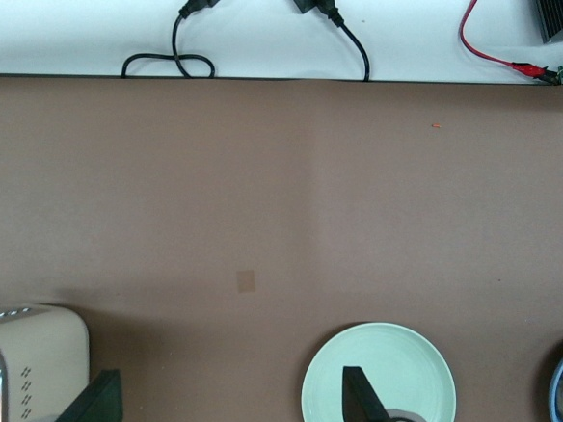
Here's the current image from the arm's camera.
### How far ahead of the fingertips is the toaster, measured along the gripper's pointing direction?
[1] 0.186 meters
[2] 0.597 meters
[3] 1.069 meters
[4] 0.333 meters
1

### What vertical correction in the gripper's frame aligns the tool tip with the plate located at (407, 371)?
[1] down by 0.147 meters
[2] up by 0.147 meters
1

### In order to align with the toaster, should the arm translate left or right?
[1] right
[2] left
2

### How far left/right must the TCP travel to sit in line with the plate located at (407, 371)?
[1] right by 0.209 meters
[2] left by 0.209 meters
1

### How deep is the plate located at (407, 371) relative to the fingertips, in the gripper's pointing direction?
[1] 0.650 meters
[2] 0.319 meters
2

